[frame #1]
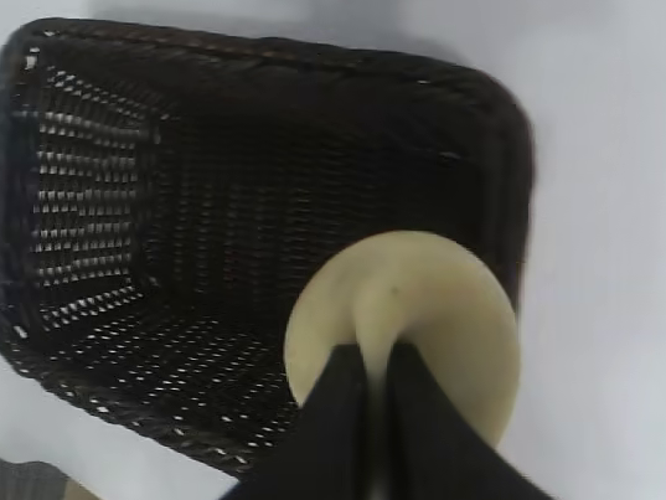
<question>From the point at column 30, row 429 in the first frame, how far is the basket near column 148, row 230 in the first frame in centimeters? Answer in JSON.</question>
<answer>{"result_cm": 20.5}</answer>
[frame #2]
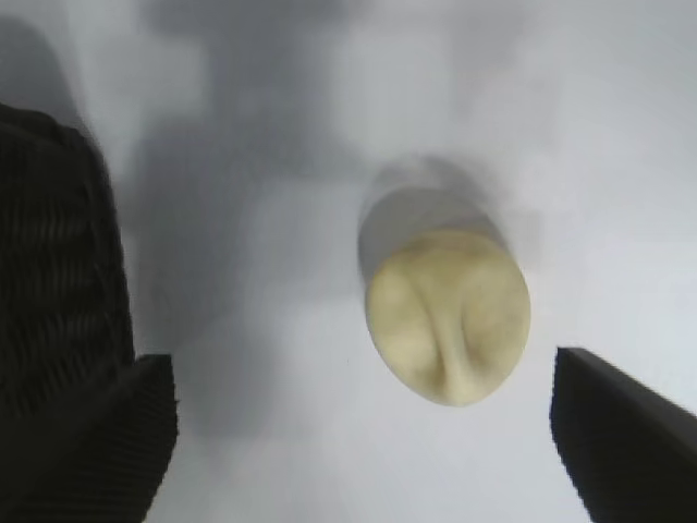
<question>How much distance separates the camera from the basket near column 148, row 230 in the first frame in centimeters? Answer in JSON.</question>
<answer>{"result_cm": 43.5}</answer>
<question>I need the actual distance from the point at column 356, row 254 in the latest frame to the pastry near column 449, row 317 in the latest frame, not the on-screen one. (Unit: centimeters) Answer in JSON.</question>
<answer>{"result_cm": 7.3}</answer>
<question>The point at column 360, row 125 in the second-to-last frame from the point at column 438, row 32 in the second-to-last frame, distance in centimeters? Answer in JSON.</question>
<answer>{"result_cm": 7.2}</answer>
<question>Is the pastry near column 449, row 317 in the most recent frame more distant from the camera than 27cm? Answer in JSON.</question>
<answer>{"result": false}</answer>
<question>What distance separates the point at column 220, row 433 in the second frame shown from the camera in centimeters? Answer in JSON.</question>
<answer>{"result_cm": 26.7}</answer>
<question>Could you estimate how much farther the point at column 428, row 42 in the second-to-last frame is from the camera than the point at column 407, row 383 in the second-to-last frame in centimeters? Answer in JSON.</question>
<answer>{"result_cm": 25.6}</answer>
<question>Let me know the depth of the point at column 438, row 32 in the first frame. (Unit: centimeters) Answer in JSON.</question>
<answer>{"result_cm": 35.3}</answer>
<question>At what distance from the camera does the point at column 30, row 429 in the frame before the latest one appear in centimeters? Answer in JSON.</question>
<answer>{"result_cm": 51.5}</answer>
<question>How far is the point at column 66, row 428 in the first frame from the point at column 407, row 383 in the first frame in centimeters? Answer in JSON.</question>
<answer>{"result_cm": 46.4}</answer>
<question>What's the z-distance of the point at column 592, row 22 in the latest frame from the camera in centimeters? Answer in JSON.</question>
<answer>{"result_cm": 21.1}</answer>
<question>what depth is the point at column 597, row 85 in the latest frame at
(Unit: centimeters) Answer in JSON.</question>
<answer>{"result_cm": 21.0}</answer>
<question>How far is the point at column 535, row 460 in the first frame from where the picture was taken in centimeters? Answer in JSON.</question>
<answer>{"result_cm": 33.4}</answer>
